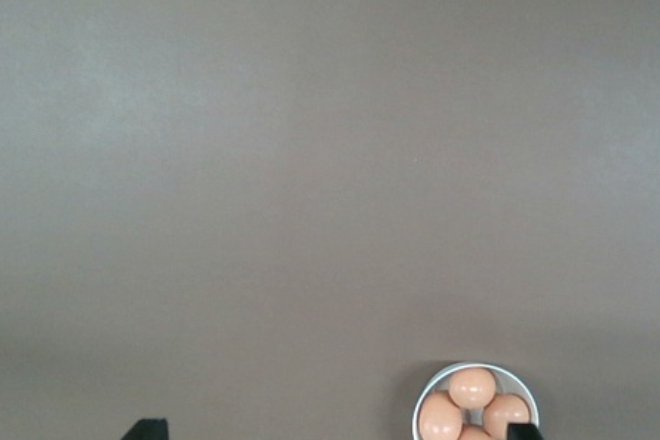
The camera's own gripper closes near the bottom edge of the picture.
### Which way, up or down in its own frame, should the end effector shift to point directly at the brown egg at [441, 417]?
Down

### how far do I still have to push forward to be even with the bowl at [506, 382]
About 37.8 centimetres

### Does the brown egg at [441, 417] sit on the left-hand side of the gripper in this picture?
No

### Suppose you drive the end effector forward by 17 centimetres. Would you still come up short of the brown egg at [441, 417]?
Yes

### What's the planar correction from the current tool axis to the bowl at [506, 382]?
13.7 centimetres to the right, then 13.8 centimetres down

